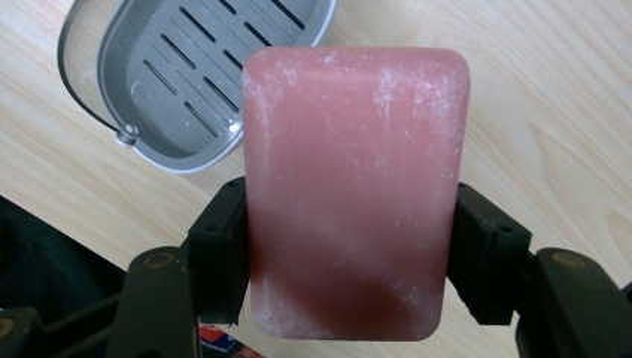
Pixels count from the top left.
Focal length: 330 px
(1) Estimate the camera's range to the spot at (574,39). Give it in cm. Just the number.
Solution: 18.5
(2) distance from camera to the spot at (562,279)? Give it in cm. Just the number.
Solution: 6.1
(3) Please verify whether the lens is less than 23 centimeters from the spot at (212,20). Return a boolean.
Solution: true
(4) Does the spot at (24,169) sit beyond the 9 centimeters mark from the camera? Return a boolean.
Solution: true
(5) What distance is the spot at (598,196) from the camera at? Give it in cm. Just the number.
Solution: 21.6
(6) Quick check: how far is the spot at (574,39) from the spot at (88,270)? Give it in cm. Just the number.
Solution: 38.6
